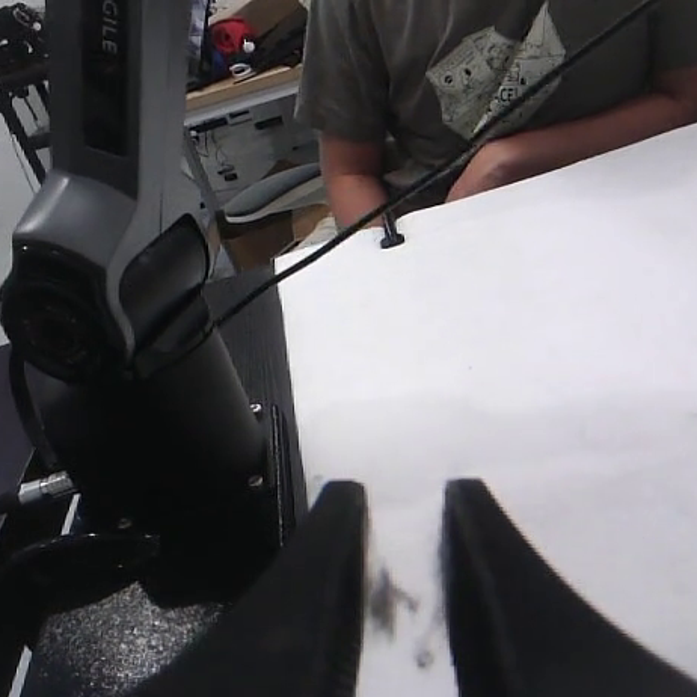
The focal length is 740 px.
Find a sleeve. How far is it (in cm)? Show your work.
Position in the image: (343, 98)
Opposite edges: (303, 70), (385, 70)
Size in the image = 385 - 303 = 82 px
True size: about 9.1 cm
Distance from the camera = focal length * true size / size in the image = 740 * 9.1 / 82 = 82.1 cm
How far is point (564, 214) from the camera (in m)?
0.630
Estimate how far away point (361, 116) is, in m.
0.808
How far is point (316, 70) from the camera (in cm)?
78.9
